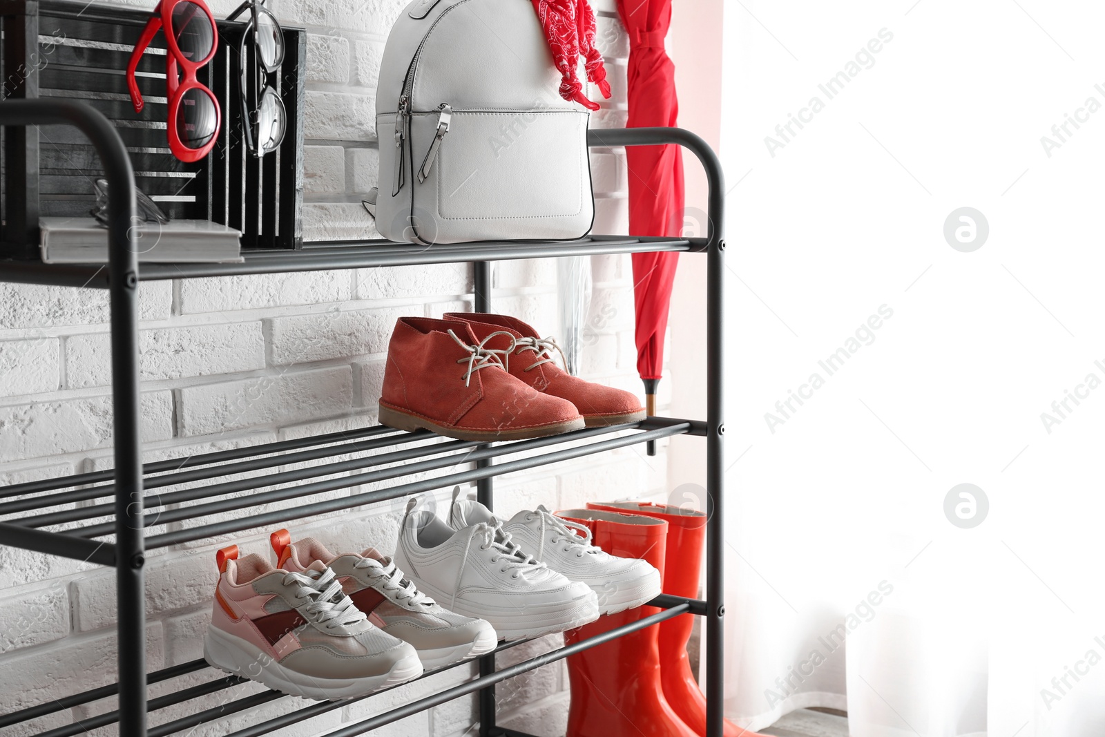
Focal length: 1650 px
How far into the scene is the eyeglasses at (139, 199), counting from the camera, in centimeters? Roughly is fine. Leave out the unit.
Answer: 162
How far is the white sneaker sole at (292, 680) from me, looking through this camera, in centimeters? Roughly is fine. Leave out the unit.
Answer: 170
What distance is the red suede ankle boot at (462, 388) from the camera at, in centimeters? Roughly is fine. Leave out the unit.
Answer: 190
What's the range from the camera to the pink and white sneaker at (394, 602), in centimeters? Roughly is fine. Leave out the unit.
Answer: 180
